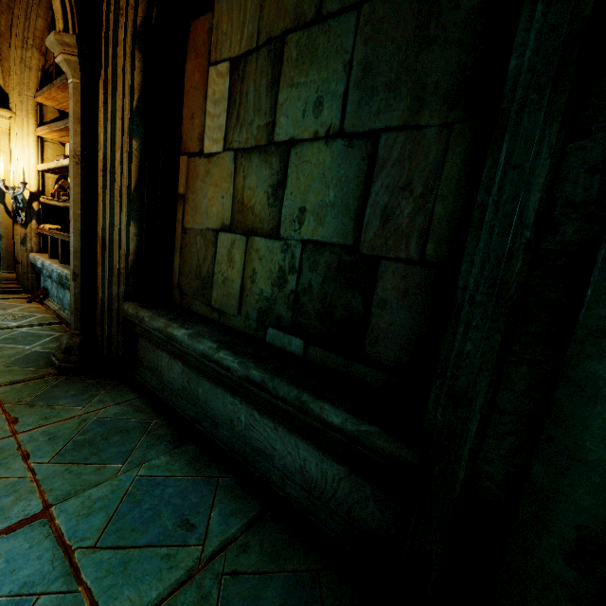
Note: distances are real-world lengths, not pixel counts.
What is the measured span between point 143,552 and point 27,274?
6.38m

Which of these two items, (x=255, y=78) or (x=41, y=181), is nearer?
(x=255, y=78)

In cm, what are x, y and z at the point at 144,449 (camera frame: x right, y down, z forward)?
(-123, 114, 236)

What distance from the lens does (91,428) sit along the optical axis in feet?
8.21

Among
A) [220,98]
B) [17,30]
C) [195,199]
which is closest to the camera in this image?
[220,98]

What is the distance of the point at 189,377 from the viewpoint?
284 centimetres

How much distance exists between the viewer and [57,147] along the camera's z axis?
18.5 feet

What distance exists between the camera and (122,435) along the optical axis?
2.48 m

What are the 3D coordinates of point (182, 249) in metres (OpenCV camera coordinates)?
(-1.34, -0.60, 3.37)

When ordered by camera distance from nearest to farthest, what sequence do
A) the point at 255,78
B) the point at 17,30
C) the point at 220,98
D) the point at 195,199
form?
the point at 255,78 < the point at 220,98 < the point at 195,199 < the point at 17,30

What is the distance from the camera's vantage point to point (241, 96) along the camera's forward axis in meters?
2.64

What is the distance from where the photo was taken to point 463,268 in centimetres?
130

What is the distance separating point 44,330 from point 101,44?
3.67 meters

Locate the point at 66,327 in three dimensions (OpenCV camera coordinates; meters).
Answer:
(-3.58, 0.37, 4.59)

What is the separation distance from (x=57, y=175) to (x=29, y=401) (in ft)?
16.3

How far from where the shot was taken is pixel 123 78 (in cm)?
289

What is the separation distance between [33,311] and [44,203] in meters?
2.19

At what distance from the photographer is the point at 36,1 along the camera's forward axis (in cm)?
454

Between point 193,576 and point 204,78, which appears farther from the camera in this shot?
point 204,78

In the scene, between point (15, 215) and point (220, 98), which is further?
point (15, 215)

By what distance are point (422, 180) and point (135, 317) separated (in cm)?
289

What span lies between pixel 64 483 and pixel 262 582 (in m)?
1.42

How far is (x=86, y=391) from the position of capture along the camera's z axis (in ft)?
9.88
